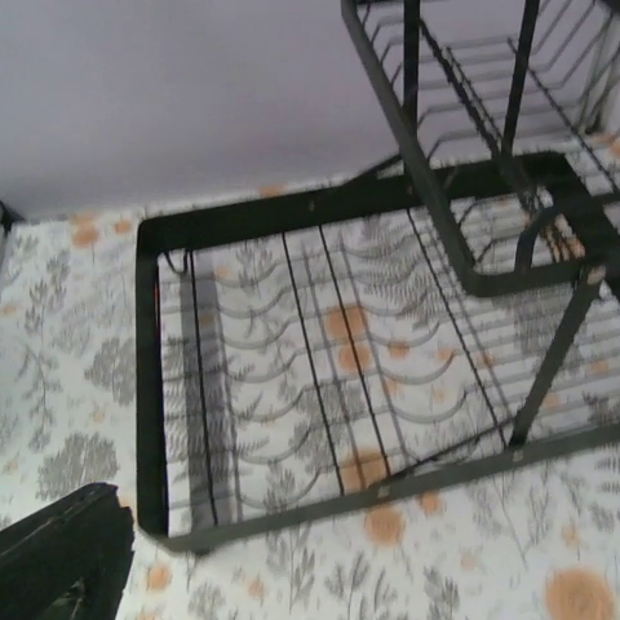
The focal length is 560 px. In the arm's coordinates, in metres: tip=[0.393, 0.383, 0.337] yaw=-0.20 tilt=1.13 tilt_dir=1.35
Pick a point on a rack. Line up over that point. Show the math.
Rack: pixel (413, 332)
Spot straight below the gripper: below the image
Offset right in the image ≈ 0.026 m
Offset up in the image ≈ 0.274 m
Image right, in the arm's axes = (cos(yaw), sin(yaw)) = (cos(-0.20), sin(-0.20)) = (0.980, -0.199)
Image up, in the arm's axes = (-sin(yaw), cos(yaw)) = (0.199, 0.980)
Move = offset right × image right + offset up × image up = 0.026 × (0.980, -0.199) + 0.274 × (0.199, 0.980) = (0.080, 0.263) m
New position = tip + move = (0.393, 0.383) + (0.080, 0.263) = (0.473, 0.646) m
Length of the move = √(0.080² + 0.263²) = 0.275 m
Lined up to begin with (within 0.02 m)? 0.275 ≥ 0.02, so no
